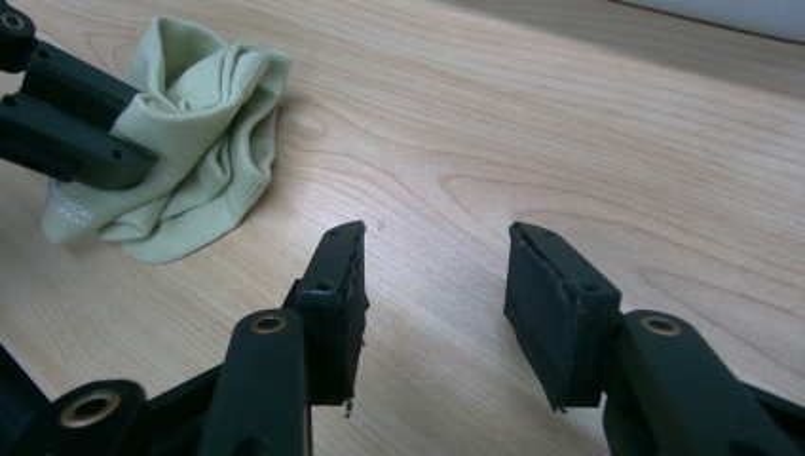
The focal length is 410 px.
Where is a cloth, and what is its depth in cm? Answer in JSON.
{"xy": [200, 118], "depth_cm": 13.7}
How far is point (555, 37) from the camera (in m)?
0.162
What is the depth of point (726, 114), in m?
0.134
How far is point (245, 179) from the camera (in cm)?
15.2
